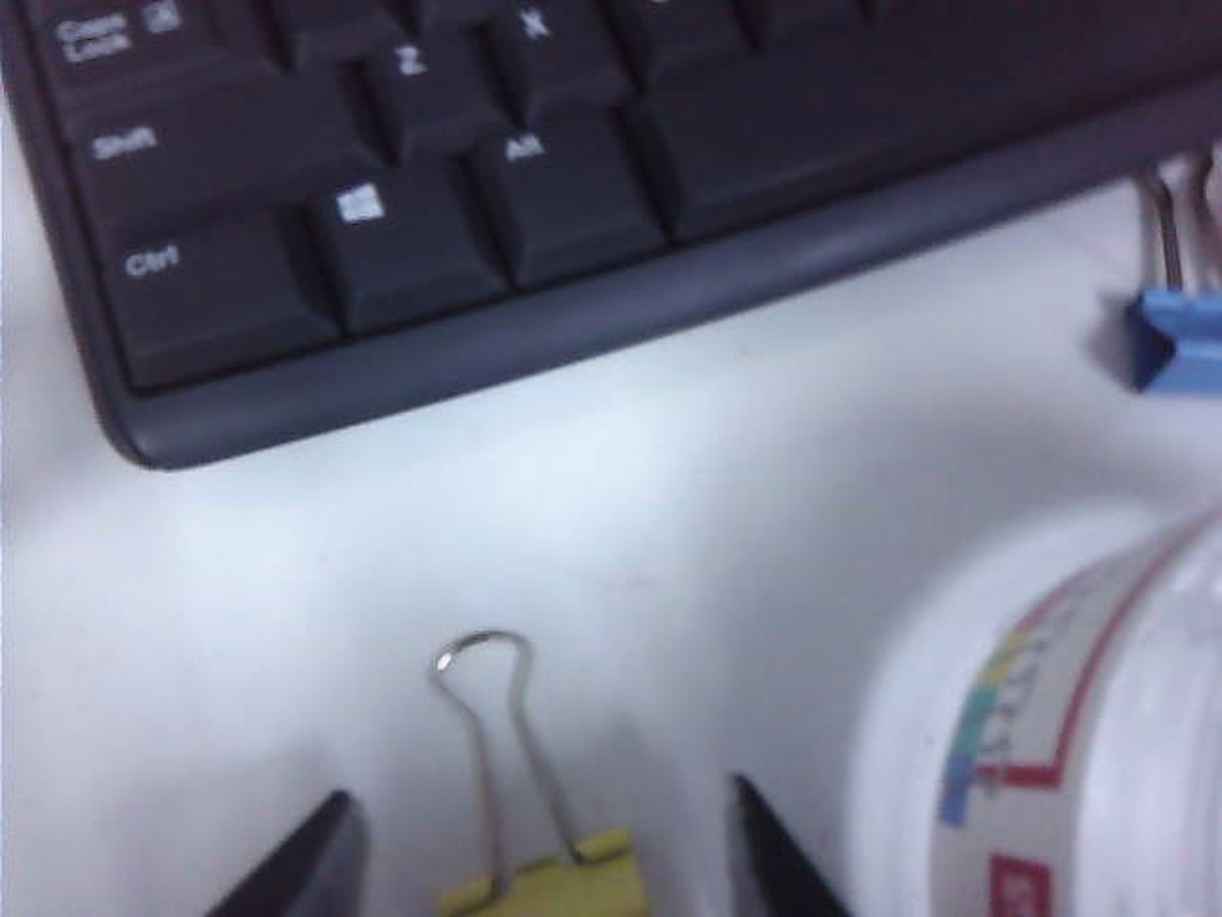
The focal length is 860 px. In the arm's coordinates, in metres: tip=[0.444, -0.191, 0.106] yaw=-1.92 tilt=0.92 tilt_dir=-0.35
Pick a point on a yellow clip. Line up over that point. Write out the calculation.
Yellow clip: pixel (600, 883)
Spot straight below the gripper: (556, 813)
Error right in the image ≈ 0.006 m
Error up in the image ≈ -0.007 m
Image right, in the arm's axes = (cos(yaw), sin(yaw)) = (cos(-1.92), sin(-1.92)) = (-0.342, -0.940)
Image up, in the arm's axes = (-sin(yaw), cos(yaw)) = (0.940, -0.342)
Move = error right · image right + error up · image up = 0.006 · (-0.342, -0.940) + (-0.007) · (0.940, -0.342) = (-0.009, -0.003) m
Goal = tip + move = (0.444, -0.191) + (-0.009, -0.003) = (0.435, -0.194) m
Length of the move = √((-0.009)² + (-0.003)²) = 0.009 m
Lined up already (within 0.02 m)? 0.009 < 0.02, so yes
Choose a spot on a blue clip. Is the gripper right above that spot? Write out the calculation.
Blue clip: pixel (1173, 323)
Spot straight below the gripper: (556, 813)
Error right in the image ≈ 0.093 m
Error up in the image ≈ 0.073 m
Image right, in the arm's axes = (cos(yaw), sin(yaw)) = (cos(-1.92), sin(-1.92)) = (-0.342, -0.940)
Image up, in the arm's axes = (-sin(yaw), cos(yaw)) = (0.940, -0.342)
Move = error right · image right + error up · image up = 0.093 · (-0.342, -0.940) + 0.073 · (0.940, -0.342) = (0.037, -0.112) m
Goal = tip + move = (0.444, -0.191) + (0.037, -0.112) = (0.481, -0.303) m
Length of the move = √(0.037² + (-0.112)²) = 0.118 m
Lined up (within 0.02 m)? 0.118 ≥ 0.02, so no
